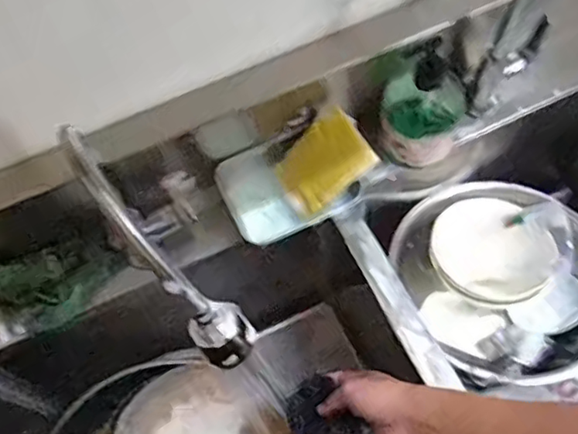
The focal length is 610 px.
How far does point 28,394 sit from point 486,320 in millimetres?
549

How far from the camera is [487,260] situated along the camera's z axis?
780 mm

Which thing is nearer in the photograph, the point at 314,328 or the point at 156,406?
the point at 156,406

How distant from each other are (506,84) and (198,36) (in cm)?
39.6

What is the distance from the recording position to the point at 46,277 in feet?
2.067

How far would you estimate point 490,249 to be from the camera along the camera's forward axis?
2.546ft

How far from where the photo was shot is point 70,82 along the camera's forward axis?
84.3 centimetres

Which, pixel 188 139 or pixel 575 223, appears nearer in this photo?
pixel 188 139

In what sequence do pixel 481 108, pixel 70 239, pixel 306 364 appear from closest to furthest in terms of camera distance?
pixel 70 239
pixel 481 108
pixel 306 364

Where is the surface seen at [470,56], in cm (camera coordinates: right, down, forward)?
(21.9, -19.3, 73.6)

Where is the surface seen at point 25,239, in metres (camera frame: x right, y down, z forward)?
(-0.266, 0.022, 0.632)

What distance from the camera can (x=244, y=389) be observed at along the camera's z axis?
0.741 m

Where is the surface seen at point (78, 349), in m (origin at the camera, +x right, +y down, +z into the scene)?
(-0.240, 0.151, 0.711)

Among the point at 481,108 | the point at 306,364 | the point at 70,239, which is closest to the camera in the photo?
the point at 70,239

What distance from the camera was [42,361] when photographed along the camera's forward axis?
693mm

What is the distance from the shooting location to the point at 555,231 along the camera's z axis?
0.747m

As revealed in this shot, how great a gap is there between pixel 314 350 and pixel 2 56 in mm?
569

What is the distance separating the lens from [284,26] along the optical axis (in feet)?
2.497

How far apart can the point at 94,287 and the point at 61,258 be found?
44 millimetres

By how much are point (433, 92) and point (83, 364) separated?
0.490 m

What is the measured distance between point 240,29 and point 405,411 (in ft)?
1.692

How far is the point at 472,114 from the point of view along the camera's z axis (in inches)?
27.74
